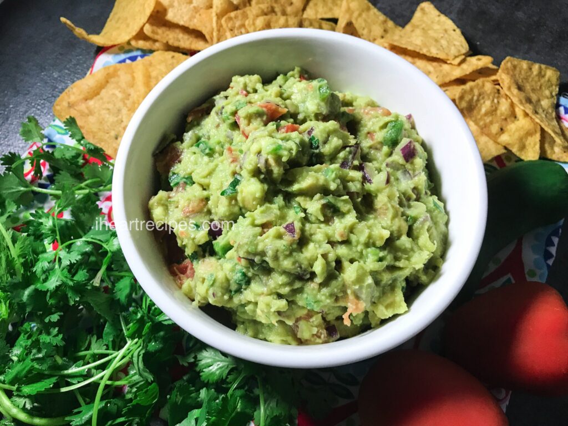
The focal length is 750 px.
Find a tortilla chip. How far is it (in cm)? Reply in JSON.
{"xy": [113, 97], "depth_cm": 39.2}
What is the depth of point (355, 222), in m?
0.285
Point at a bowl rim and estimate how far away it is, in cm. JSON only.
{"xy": [263, 346], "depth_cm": 28.9}
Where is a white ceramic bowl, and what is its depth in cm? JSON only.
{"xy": [345, 77], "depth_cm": 33.7}
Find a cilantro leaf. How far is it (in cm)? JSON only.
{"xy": [214, 365], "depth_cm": 34.6}
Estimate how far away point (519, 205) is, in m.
0.368
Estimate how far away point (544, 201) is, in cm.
36.6
